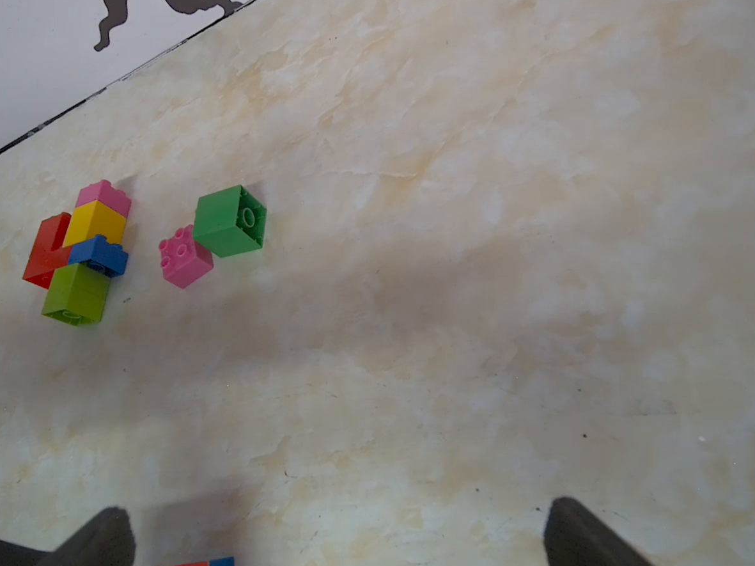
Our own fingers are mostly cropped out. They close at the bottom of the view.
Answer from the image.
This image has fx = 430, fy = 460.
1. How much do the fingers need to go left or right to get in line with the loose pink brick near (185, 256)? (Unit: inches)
left 4.5
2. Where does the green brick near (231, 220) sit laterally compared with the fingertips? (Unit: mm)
left 75
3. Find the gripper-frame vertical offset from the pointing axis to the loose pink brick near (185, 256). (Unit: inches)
down 1.4
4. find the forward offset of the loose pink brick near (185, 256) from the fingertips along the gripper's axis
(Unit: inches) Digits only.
8.9
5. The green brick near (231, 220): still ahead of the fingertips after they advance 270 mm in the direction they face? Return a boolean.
False
